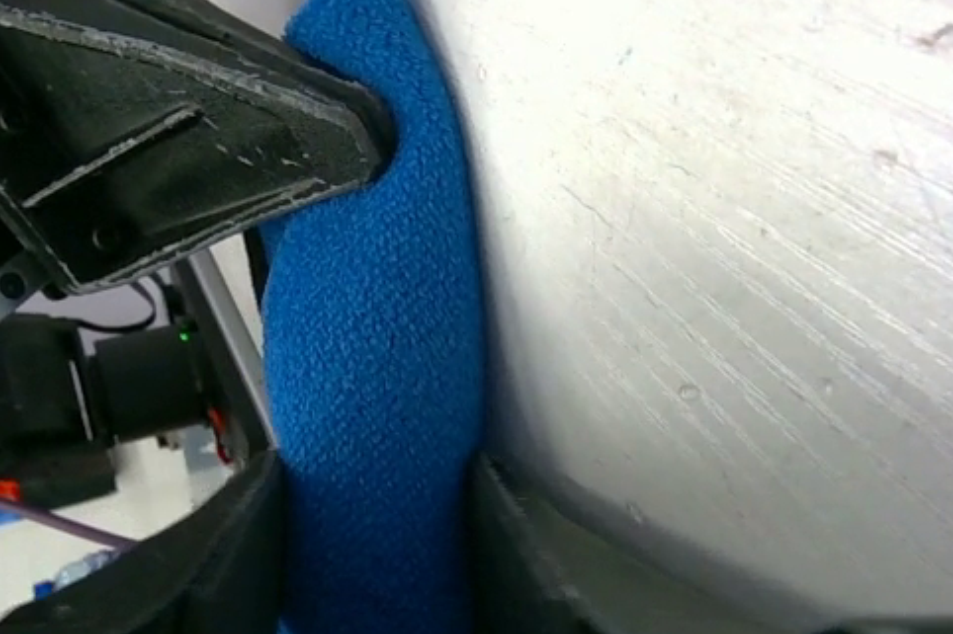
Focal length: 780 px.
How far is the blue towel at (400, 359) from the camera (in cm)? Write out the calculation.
Physical span ≈ 4.0 cm
Endpoints: (266, 361), (483, 359)
Span in the image = √((483 − 266)² + (361 − 359)²) = 217 px
Depth = focal length × physical span / span in the image = 780 × 4.0 / 217 = 14.4 cm
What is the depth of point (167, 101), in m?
0.144
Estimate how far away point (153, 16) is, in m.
0.141
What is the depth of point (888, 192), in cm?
6.9
